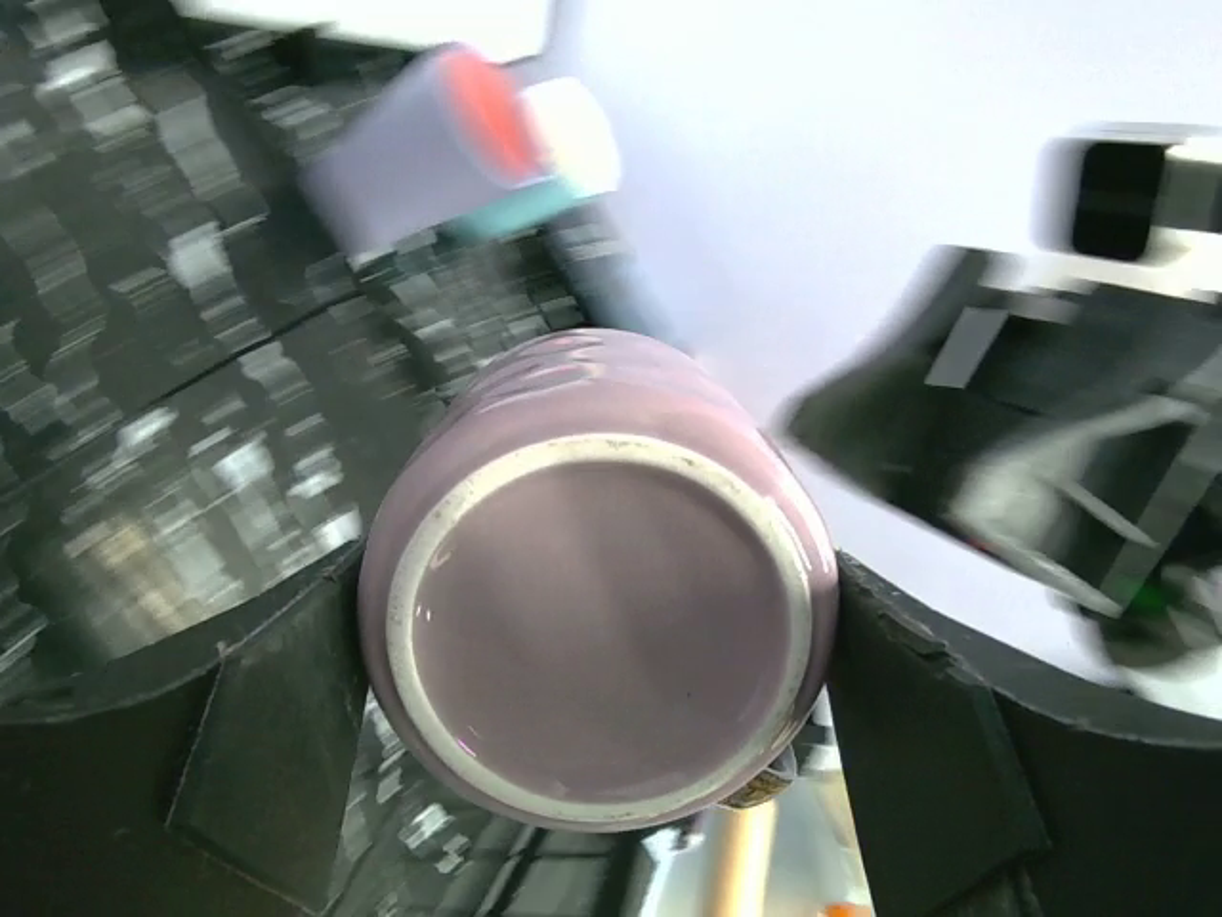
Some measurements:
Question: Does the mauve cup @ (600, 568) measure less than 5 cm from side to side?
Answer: No

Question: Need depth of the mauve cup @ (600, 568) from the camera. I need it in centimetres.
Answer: 11.8 cm

